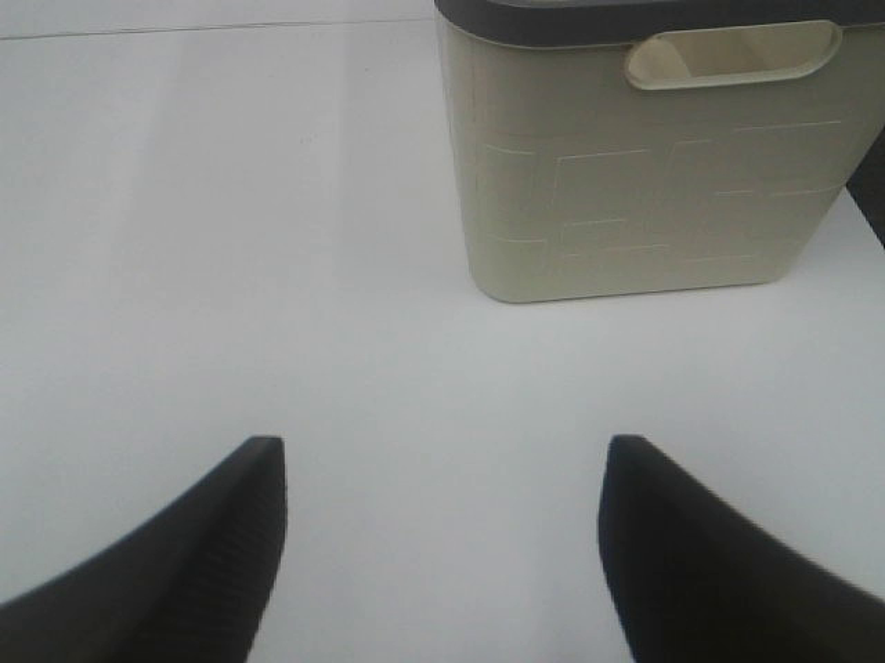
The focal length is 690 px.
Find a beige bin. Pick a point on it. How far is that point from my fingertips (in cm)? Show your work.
Where the fingertips would meet: pixel (444, 487), depth ≈ 12.0 cm
Beige bin: pixel (651, 180), depth ≈ 35.3 cm
Ahead = object depth − fingertip depth = 35.3 − 12.0 = 23.3 cm
Right of the fingertips ≈ 10.6 cm
Down from the fingertips ≈ -9.6 cm
Straight-line distance = √(ahead² + right² + down²) = √(23.3² + 10.6² + (-9.6)²) = 27.3 cm
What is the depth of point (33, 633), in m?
0.063
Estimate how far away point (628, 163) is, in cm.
34.3
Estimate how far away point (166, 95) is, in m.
0.597
